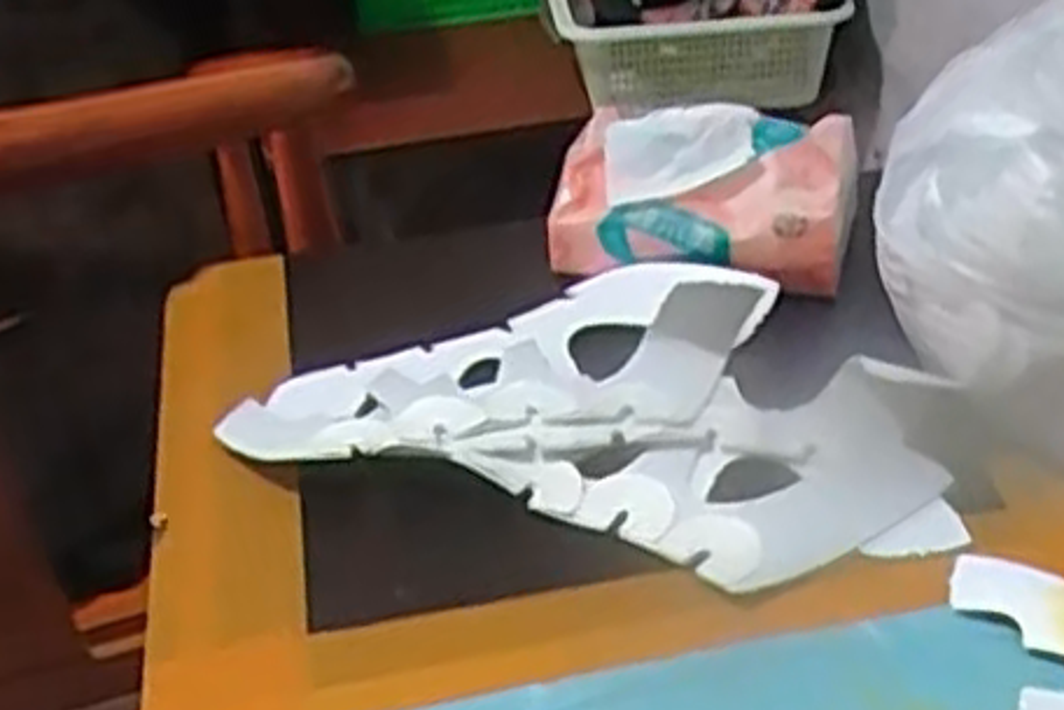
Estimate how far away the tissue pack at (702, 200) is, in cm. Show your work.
Edge pixels: (557, 182), (854, 207)
Real size ≈ 14.0 cm
Size in pixels = √((854 - 557)² + (207 - 182)²) = 298 px
Focal length ≈ 1390 px
Depth = focal length · real size / size in pixels = 1390 · 14.0 / 298 = 65.3 cm
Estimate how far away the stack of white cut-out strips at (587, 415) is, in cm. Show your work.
Edge pixels: (332, 366), (969, 539)
Real size ≈ 26.6 cm
Size in pixels = √((969 - 332)² + (539 - 366)²) = 660 px
Depth = focal length · real size / size in pixels = 1390 · 26.6 / 660 = 56.0 cm
